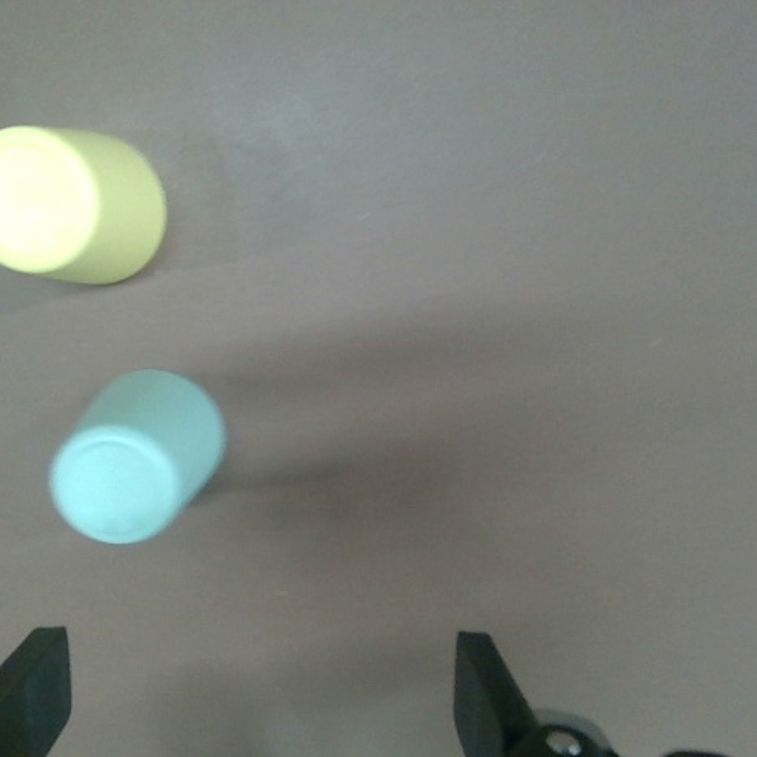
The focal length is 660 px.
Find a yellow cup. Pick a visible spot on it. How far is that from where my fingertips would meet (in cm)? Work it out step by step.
Where the fingertips would meet: pixel (269, 647), depth: about 16.4 cm
Yellow cup: pixel (61, 204), depth: about 25.8 cm
Ahead = object depth - fingertip depth = 25.8 - 16.4 = 9.4 cm
Right of the fingertips: about -8.8 cm
Down from the fingertips: about -14.1 cm
Distance = sqrt(ahead^2 + right^2 + down^2) = sqrt(9.4^2 + (-8.8)^2 + (-14.1)^2) = 19.1 cm
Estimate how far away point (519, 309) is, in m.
0.351
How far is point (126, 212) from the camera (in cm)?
29.2
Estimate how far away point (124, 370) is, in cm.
36.1
